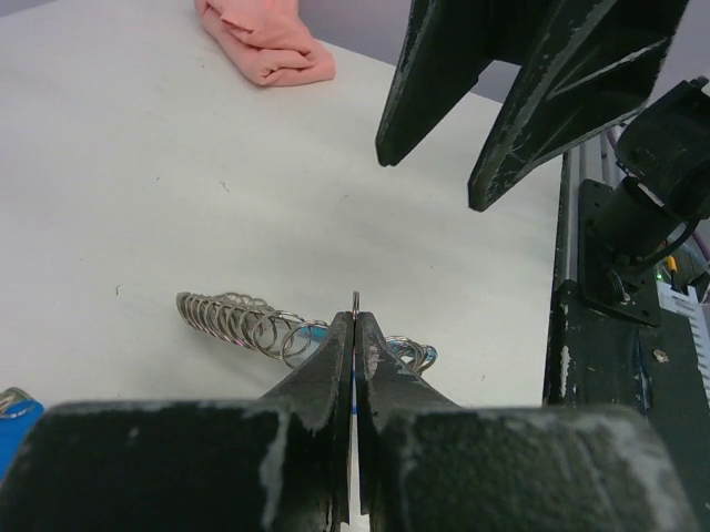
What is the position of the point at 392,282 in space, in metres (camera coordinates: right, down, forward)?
(0.025, 0.014, 0.355)

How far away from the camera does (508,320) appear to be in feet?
1.150

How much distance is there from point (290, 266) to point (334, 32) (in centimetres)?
49.9

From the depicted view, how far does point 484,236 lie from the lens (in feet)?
1.357

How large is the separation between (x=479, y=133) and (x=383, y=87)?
14.6 cm

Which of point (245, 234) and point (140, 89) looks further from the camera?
point (140, 89)

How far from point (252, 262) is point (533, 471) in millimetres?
327

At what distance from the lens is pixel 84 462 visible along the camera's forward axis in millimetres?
31

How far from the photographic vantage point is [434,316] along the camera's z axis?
0.339m

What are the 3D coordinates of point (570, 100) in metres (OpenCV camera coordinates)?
(0.067, -0.053, 0.138)

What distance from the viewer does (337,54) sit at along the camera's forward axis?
0.625m

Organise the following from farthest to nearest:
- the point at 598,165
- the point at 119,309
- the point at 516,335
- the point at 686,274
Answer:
the point at 598,165
the point at 686,274
the point at 516,335
the point at 119,309

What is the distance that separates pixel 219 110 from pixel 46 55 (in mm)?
212

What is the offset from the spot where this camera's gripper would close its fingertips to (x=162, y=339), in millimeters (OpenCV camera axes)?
(-129, 30, 135)

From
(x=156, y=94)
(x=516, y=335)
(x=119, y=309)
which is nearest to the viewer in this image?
(x=119, y=309)

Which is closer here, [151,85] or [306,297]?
[306,297]

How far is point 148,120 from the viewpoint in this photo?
0.441 m

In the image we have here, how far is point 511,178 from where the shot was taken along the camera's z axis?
13.7cm

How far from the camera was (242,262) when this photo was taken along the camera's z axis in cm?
34.0

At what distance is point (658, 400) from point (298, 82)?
1.625ft

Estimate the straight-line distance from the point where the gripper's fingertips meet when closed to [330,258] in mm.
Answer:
212

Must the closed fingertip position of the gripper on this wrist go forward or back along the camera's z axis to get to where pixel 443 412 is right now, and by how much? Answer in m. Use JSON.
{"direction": "back", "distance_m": 0.116}

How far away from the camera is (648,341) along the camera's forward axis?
35.3 centimetres

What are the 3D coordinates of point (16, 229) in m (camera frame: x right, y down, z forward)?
(-0.260, -0.027, 0.322)

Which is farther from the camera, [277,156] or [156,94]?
[156,94]

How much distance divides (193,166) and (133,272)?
0.133 m

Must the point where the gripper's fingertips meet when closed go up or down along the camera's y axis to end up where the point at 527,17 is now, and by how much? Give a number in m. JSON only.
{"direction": "up", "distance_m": 0.113}
